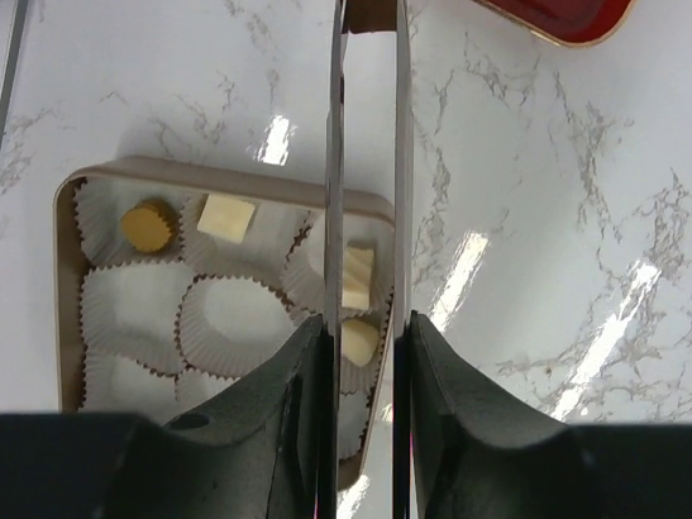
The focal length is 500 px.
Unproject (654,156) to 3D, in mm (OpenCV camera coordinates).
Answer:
(195, -65, 302)

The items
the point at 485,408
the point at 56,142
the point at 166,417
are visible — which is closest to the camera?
the point at 485,408

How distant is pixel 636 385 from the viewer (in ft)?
1.16

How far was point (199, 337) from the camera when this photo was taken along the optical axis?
1.045 ft

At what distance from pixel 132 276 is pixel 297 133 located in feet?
0.45

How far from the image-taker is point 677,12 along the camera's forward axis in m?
0.28

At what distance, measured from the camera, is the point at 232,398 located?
86mm

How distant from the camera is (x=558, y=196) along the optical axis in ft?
1.02

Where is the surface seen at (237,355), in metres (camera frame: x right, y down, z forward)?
(-0.070, 0.061, 0.322)

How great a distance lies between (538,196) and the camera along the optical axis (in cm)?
31.1

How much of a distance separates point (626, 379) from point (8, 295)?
434 millimetres

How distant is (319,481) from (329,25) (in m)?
0.25

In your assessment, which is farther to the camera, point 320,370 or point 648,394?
point 648,394

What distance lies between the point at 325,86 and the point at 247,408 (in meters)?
0.25

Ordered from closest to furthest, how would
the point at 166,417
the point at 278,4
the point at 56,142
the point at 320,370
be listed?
the point at 320,370, the point at 278,4, the point at 56,142, the point at 166,417

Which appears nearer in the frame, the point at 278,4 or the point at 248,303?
the point at 278,4

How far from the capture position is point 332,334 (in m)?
0.14

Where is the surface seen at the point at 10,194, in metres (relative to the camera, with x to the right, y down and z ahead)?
(-0.206, -0.040, 0.314)

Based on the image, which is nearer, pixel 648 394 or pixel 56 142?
pixel 56 142

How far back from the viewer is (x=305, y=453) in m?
0.10

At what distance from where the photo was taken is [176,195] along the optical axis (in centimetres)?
29.5

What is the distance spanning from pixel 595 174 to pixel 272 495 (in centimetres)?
30.6

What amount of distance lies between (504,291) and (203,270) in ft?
0.64
